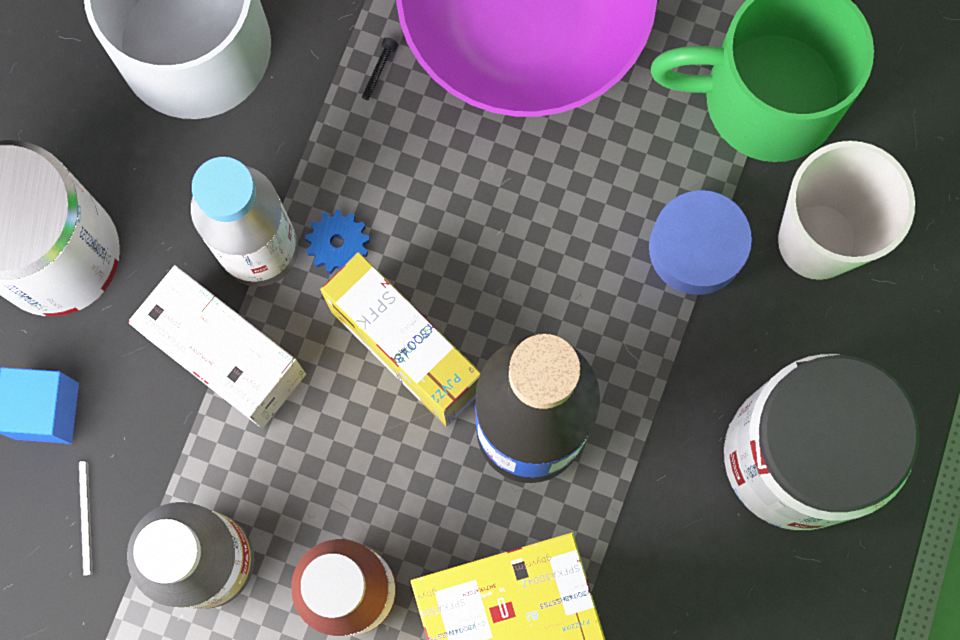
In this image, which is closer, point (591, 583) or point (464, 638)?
point (464, 638)

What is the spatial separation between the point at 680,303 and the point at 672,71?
131mm

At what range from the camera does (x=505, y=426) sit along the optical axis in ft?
2.588

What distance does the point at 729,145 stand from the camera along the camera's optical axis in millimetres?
976

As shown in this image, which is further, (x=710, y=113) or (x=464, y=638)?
(x=710, y=113)

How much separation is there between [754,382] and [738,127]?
0.144m

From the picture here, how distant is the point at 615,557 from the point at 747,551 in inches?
2.89

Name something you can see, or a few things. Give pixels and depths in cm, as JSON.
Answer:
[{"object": "cylinder", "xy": [699, 242], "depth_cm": 94.1}, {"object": "bottle", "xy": [243, 222], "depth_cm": 84.9}]

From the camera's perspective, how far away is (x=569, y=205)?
97.0 centimetres

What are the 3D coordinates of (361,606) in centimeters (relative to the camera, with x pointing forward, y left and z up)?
(82.3, 5.8, -14.0)

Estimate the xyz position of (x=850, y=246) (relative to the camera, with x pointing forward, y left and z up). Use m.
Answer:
(0.963, -0.212, 0.042)

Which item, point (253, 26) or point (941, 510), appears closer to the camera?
point (253, 26)

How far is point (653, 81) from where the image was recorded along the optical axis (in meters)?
0.983

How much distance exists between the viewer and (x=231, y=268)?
0.922 m

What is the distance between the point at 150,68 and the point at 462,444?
26.7 cm

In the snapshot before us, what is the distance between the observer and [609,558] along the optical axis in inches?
36.87

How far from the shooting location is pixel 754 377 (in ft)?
3.131

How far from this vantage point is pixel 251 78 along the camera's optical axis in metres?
0.968
